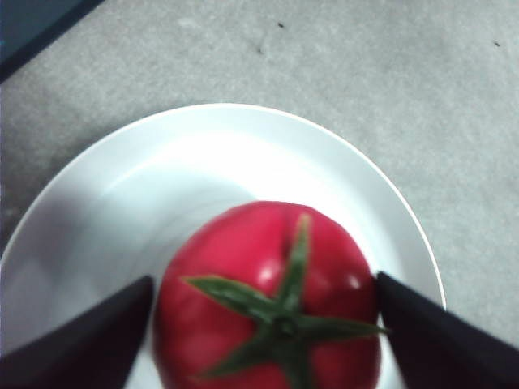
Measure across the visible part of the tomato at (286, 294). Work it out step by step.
Actual span ≈ 6.4 cm
Edges: (159, 294), (375, 294)
Apparent span = 375 − 159 = 216 px
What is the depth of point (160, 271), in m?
0.16
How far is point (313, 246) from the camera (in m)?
0.10
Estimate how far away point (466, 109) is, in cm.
24.2
